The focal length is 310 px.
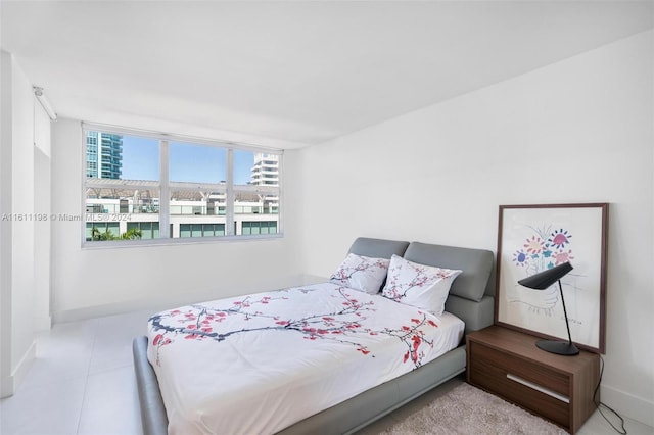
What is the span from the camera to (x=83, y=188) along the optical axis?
3824mm

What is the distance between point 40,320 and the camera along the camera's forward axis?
3383 millimetres

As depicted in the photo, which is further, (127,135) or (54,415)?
(127,135)

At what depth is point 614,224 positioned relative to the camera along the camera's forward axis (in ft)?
6.95

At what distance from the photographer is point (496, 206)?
2762 mm

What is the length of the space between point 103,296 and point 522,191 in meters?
4.80

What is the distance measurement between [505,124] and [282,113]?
2266 mm

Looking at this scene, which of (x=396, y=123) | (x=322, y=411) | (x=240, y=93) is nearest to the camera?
(x=322, y=411)

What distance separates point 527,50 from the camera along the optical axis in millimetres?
2191

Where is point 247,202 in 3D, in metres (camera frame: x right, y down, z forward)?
(-1.34, -0.25, 5.19)

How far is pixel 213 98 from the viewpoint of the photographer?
304 centimetres

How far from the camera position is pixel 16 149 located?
2.36 meters

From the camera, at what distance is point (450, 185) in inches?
123

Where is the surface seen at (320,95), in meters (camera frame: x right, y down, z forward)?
(-0.06, -1.19, 2.99)

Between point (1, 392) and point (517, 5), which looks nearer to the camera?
point (517, 5)

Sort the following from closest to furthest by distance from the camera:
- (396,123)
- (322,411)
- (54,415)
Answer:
(322,411)
(54,415)
(396,123)

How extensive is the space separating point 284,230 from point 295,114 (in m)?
2.42

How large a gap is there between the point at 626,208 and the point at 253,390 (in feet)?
8.56

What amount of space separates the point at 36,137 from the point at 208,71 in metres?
1.93

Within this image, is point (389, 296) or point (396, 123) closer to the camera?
point (389, 296)

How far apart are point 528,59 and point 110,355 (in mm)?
4344

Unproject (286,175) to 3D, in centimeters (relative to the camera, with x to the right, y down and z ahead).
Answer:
(-72, -76, 548)

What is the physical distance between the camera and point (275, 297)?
118 inches
